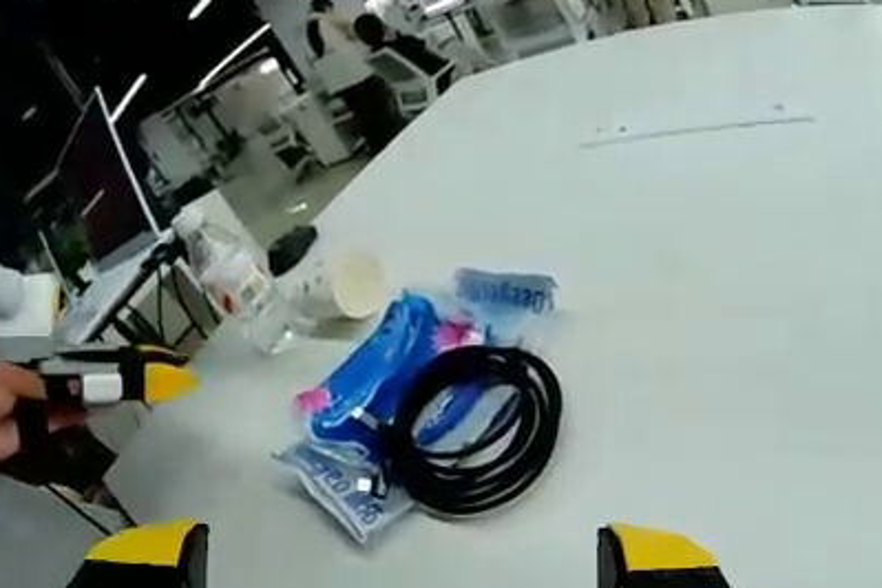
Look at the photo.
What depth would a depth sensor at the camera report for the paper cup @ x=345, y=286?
43.4 centimeters
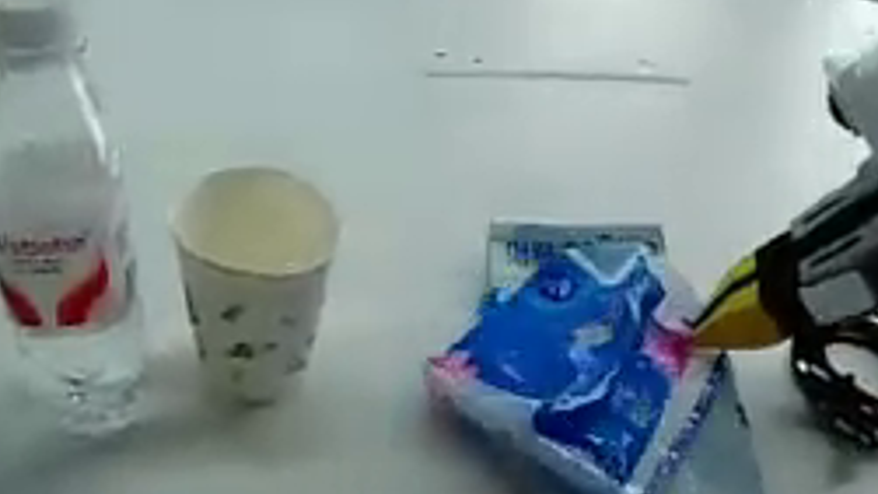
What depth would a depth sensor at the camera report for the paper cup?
30.1 centimeters
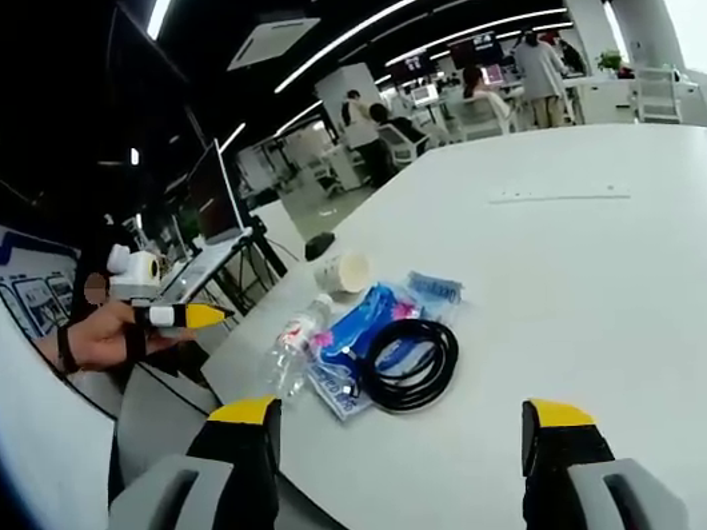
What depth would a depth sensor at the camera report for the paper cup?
43.9 centimeters
